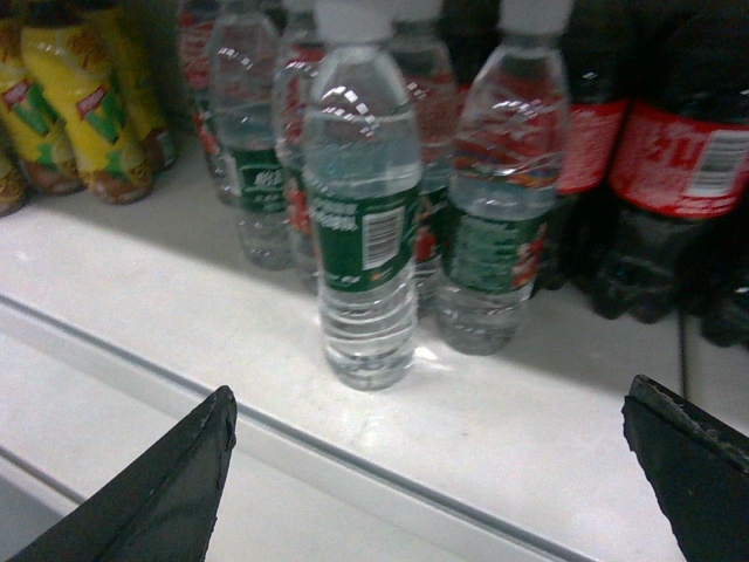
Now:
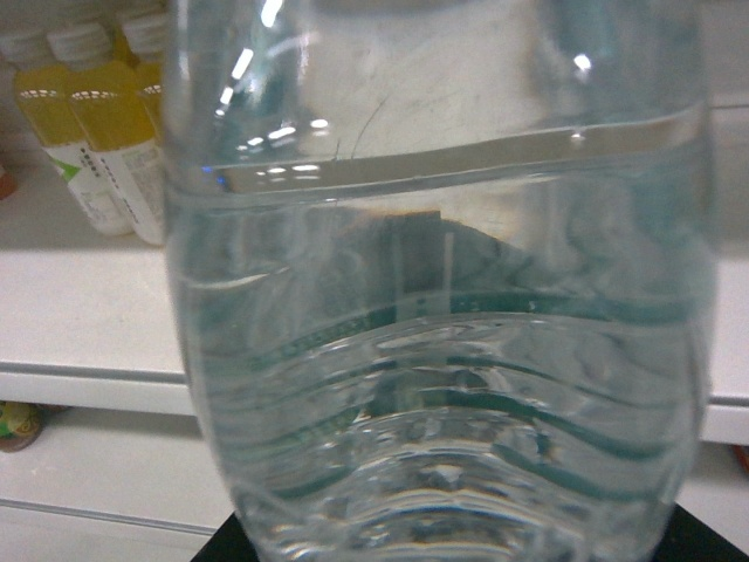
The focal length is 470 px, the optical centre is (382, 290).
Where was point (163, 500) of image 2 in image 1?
[134, 321]
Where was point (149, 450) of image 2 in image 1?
[140, 258]
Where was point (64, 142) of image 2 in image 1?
out of view
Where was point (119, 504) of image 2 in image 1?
[73, 310]
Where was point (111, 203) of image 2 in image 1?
out of view
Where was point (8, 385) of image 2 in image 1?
out of view
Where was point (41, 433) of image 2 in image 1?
[15, 210]
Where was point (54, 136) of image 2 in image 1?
out of view
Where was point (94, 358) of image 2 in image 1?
out of view
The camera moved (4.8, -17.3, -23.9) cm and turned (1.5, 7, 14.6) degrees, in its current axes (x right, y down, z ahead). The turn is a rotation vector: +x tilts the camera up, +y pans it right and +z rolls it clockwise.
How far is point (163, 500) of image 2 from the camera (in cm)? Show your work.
In image 1: (134, 321)
Lens distortion: small
Corrected for the turn = (134, 321) rotated by (-1.5, -7, -14.6) degrees = (74, 410)
Parallax in y = 410 - 500 = -90 px
Pixels from centre = 410 - 290 = 120 px
Depth = (focal length × move down - pixels from centre × move ahead) / parallax = (470 × (-17.3) - 120 × (-23.9)) / (-90) = (-8131 - (-2868)) / (-90) = -5263 / (-90) = 58.5 cm
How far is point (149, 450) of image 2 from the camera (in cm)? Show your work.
In image 1: (140, 258)
Lens distortion: small
Corrected for the turn = (140, 258) rotated by (-1.5, -7, -14.6) degrees = (64, 343)
Parallax in y = 343 - 450 = -107 px
Pixels from centre = 343 - 290 = 53 px
Depth = (focal length × move down - pixels from centre × move ahead) / parallax = (470 × (-17.3) - 53 × (-23.9)) / (-107) = (-8131 - (-1266.7)) / (-107) = -6864.3 / (-107) = 64.2 cm
